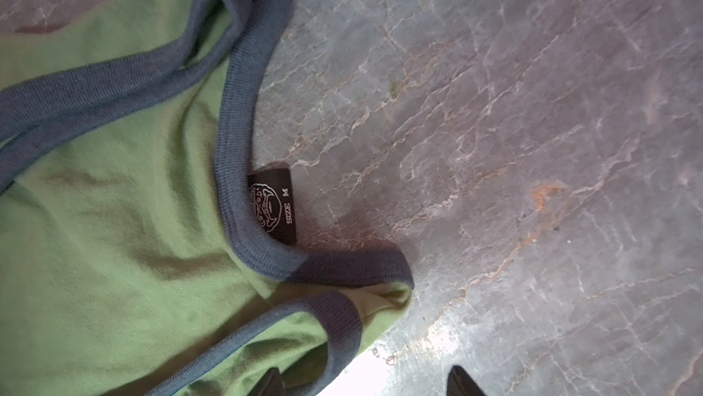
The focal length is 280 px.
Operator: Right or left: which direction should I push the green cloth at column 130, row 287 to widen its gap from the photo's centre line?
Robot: left
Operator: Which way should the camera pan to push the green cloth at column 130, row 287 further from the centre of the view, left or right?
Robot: right
